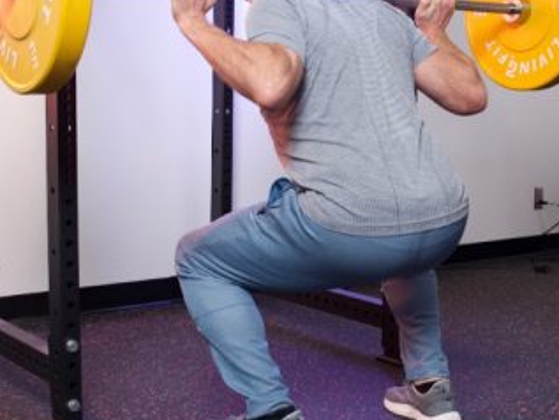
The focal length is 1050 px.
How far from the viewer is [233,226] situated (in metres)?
1.98

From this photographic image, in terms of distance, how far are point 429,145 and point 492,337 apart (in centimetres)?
122

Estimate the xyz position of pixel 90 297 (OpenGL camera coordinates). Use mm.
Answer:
(-582, -269, -3273)

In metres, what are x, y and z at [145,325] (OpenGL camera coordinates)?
(-0.39, -0.34, -3.12)

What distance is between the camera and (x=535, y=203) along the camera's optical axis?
450cm

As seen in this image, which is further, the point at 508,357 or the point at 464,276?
the point at 464,276

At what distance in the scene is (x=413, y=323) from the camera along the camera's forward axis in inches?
87.6

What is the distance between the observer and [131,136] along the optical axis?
330 centimetres

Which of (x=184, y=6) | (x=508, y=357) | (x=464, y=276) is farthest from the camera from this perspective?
(x=464, y=276)

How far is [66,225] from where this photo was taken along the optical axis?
217cm

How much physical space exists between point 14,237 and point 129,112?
523mm

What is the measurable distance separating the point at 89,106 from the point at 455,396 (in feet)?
4.75

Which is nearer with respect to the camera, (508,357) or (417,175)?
(417,175)

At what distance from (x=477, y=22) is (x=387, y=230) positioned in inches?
35.8

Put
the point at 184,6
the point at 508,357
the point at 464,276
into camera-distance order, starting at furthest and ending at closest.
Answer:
1. the point at 464,276
2. the point at 508,357
3. the point at 184,6

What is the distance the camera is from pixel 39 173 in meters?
3.13

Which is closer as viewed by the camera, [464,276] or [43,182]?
[43,182]

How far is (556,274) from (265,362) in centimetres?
232

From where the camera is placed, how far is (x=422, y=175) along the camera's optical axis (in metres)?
1.91

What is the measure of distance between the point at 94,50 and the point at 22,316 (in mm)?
828

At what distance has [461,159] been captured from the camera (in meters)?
4.18

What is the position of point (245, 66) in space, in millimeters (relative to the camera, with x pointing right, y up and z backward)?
(-58, 251, -1826)

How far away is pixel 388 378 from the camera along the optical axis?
2613mm
